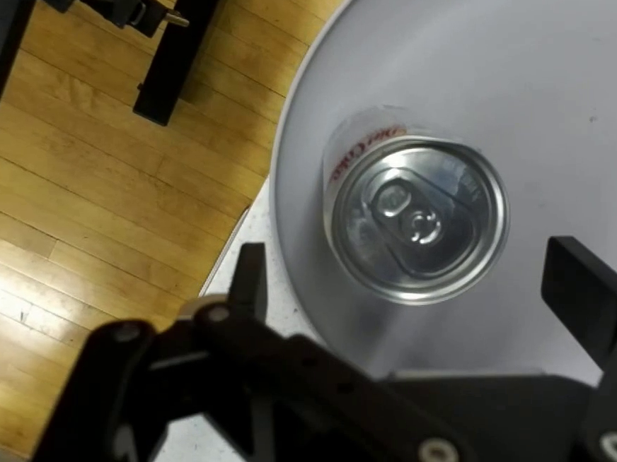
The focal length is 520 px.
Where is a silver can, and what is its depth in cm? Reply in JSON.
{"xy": [415, 206], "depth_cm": 15.4}
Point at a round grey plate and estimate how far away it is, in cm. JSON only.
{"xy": [569, 54], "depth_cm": 24.4}
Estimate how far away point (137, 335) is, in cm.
10.5
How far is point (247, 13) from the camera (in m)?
1.050
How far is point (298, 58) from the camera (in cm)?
107.5
